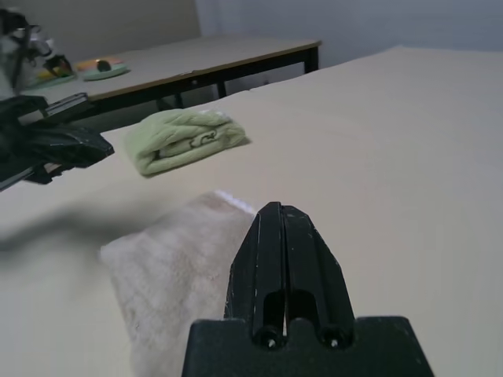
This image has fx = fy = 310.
The green towel @ column 170, row 139 is staying where it is; to get the beige towel @ column 168, row 269 there, must it go farther from the camera or closer to it?
1: farther
2: closer
Answer:
1: farther
which way would the green towel @ column 170, row 139 have to go, left or right, to be in the middle of the frame horizontally?
1: right
2: left
Answer:
1: right
To get the beige towel @ column 168, row 269 to the horizontal middle of the wrist-camera image, which way does it need to be moved sideways?
1: right
2: left
Answer:
1: right
To reach the beige towel @ column 168, row 269, which vertical direction in the picture must the green towel @ column 170, row 139 travel?
1: down
2: up
Answer:
1: down
